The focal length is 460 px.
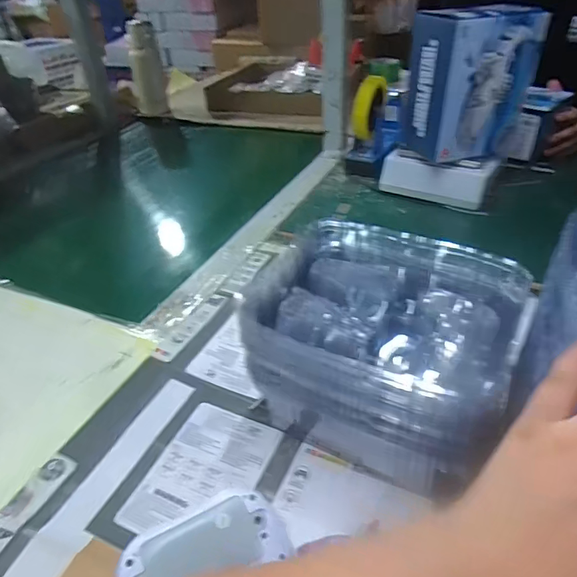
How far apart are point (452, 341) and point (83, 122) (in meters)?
1.21

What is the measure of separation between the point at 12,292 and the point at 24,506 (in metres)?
0.33

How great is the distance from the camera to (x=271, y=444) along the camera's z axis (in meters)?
0.42

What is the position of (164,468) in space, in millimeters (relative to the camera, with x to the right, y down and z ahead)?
(-108, 157, 402)

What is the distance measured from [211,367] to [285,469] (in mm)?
145

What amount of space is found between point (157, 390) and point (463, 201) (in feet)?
1.88

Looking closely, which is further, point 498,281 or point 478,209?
point 478,209

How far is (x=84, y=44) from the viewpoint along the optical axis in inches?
43.00

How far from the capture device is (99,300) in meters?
1.46

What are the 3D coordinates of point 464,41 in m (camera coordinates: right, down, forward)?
(0.241, -0.337, 0.628)

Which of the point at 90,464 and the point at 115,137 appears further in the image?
the point at 115,137

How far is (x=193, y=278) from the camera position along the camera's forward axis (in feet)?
2.08

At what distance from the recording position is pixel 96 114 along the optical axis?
1162mm

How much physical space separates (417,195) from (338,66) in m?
0.31

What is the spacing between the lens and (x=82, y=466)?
0.40 m

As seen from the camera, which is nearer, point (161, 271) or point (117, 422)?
point (117, 422)

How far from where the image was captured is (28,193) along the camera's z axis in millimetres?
1177

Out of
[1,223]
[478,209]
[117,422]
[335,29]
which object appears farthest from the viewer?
[1,223]

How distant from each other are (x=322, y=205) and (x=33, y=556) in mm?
624

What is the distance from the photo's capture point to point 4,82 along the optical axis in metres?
1.13

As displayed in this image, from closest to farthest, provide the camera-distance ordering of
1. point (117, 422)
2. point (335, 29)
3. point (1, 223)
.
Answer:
point (117, 422) < point (335, 29) < point (1, 223)

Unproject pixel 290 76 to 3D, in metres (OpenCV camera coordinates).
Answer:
(0.007, -0.611, 1.330)

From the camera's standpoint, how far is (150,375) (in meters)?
0.48
